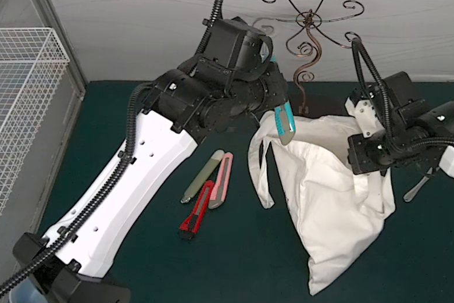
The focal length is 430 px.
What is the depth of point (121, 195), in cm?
44.8
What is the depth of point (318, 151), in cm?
76.1
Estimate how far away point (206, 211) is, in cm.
98.0
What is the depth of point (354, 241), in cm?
81.9
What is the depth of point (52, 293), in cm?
47.0
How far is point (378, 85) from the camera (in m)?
0.63
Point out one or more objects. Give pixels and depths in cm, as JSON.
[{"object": "copper wire glass stand", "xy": [307, 38], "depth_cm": 95.5}]
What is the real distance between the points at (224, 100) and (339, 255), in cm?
45.9
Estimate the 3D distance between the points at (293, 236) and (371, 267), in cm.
21.0
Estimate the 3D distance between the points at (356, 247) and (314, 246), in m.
0.09
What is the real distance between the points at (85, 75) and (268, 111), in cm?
80.7
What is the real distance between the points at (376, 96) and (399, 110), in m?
0.04
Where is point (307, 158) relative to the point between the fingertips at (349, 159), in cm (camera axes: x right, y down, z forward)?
-8.6, -0.6, -5.5
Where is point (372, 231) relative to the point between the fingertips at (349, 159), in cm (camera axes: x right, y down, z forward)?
4.9, 14.4, 2.2
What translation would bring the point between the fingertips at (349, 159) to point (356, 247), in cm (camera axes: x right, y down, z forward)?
1.4, 17.2, 0.8
